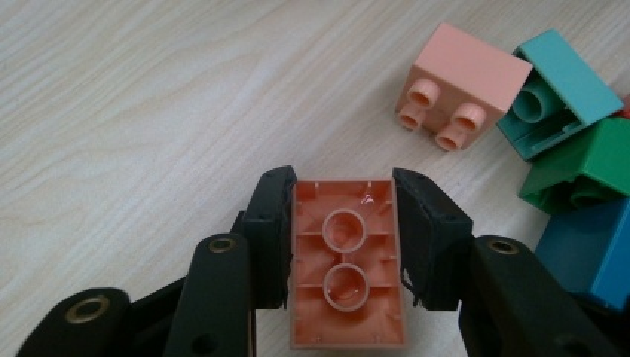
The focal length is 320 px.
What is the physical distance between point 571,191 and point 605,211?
0.018m

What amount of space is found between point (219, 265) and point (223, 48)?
0.112 metres

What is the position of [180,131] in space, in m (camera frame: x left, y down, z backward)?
(0.056, -0.020, -0.133)

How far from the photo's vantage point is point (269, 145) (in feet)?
0.424

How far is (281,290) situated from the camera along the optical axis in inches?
3.05

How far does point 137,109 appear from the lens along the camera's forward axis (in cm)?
13.7

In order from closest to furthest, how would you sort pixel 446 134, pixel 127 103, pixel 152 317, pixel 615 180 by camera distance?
pixel 152 317 → pixel 615 180 → pixel 446 134 → pixel 127 103

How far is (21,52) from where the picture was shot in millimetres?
149

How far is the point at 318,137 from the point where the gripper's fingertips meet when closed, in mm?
30

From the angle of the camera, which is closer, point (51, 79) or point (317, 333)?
point (317, 333)

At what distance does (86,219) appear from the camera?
125 millimetres

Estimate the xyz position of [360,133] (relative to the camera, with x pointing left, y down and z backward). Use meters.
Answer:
(-0.018, -0.018, -0.129)

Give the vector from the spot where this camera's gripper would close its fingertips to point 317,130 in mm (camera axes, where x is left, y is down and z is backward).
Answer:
(9, -27, -16)

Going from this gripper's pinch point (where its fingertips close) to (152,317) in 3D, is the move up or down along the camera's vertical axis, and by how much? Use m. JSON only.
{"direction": "down", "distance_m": 0.020}

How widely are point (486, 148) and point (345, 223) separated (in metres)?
0.072

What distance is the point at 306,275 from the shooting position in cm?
8.5

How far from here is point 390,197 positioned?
0.091 metres

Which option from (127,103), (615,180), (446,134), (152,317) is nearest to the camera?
(152,317)

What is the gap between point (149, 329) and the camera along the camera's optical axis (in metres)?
0.063

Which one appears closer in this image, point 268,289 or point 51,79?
point 268,289

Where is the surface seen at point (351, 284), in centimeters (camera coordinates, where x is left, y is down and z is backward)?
(-0.9, 2.7, -8.3)

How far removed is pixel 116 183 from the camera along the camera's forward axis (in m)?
0.128

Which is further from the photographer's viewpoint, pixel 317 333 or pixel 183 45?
pixel 183 45

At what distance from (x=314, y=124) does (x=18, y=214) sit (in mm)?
123

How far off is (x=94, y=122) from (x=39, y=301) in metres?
0.072

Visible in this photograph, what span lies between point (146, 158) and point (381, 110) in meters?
0.097

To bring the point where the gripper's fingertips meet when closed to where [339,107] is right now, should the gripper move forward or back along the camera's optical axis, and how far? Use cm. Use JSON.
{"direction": "forward", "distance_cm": 1.9}
